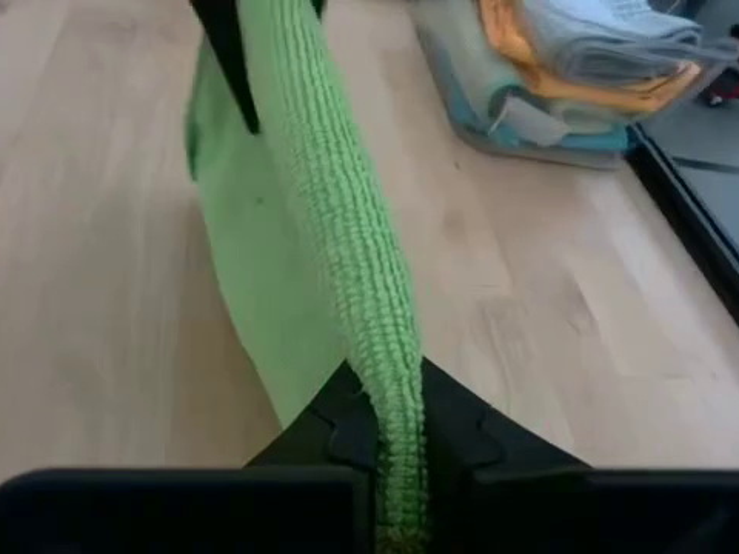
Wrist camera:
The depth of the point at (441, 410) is 74 mm.
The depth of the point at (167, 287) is 227 mm.
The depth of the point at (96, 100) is 288 mm.
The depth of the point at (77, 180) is 249 mm.
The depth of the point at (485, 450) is 63 mm.
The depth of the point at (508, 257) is 312 mm.
